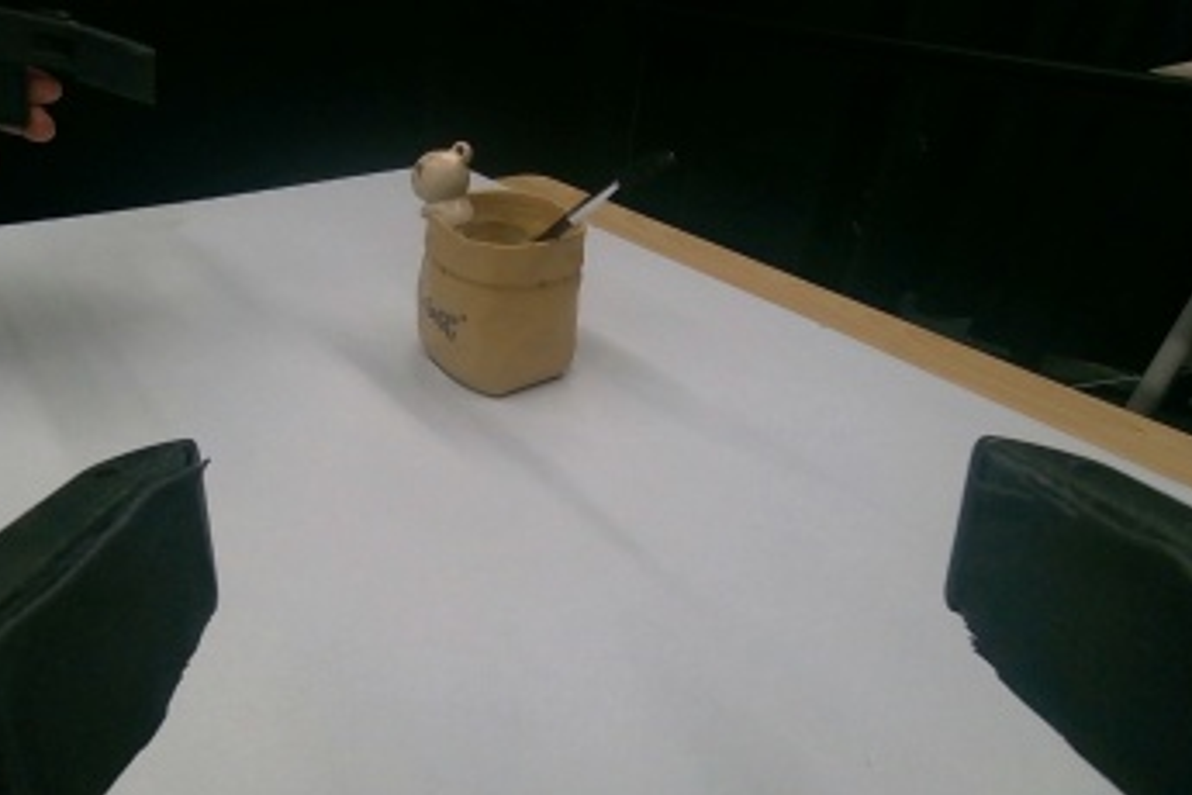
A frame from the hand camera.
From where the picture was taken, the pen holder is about 32.7 cm away.
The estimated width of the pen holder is 7.5 cm.
